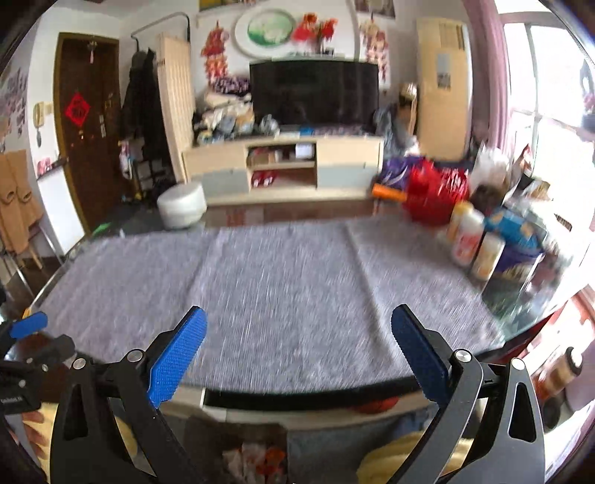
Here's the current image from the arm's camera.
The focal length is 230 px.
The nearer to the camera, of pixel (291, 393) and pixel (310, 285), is pixel (291, 393).
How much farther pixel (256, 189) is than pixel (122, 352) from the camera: 1.41m.
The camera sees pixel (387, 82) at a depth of 1.57m.
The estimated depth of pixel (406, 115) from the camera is 1.47m.
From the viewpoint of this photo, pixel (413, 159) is 1.52m away.
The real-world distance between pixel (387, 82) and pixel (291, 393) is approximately 2.27m.
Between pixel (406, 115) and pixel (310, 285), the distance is 1.77m.
